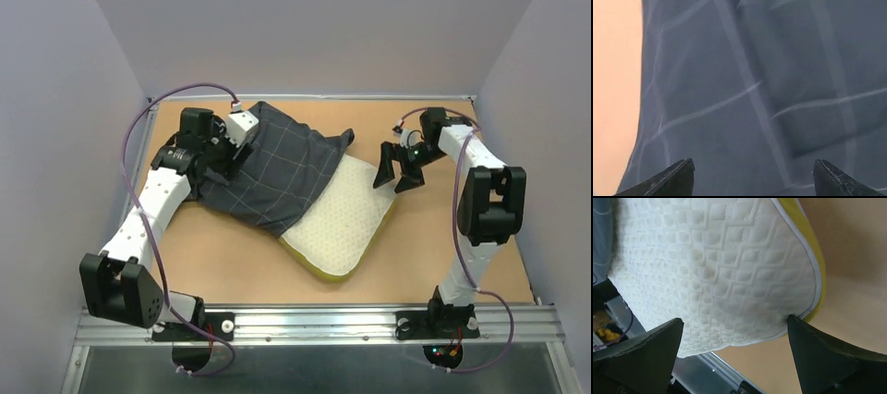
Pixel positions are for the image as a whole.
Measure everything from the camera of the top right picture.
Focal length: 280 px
- how far in front of the tool tip is the checked cloth @ (820,65), along the approach
Use millimeters.
- approximately 150 millimeters
- sideways offset the checked cloth @ (820,65) vs gripper
Use millimeters.
- right by 64 millimeters
